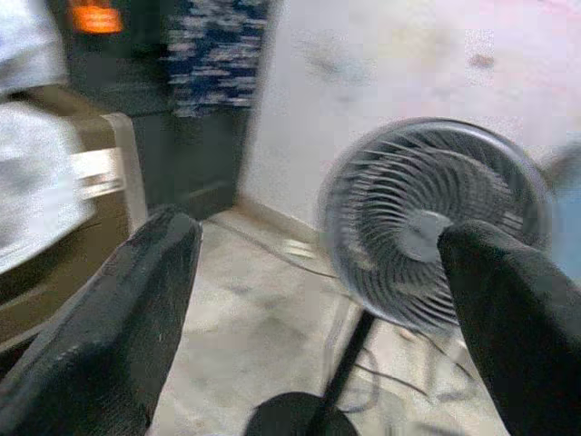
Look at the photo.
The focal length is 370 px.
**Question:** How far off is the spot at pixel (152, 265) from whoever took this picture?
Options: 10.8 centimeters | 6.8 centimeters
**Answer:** 6.8 centimeters

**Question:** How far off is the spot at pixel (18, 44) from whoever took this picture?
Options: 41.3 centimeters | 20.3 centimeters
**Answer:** 41.3 centimeters

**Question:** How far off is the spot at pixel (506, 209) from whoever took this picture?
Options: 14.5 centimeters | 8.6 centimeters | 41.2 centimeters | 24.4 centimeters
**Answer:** 41.2 centimeters

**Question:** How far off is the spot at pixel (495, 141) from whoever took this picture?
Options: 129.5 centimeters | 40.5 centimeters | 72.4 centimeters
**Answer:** 40.5 centimeters

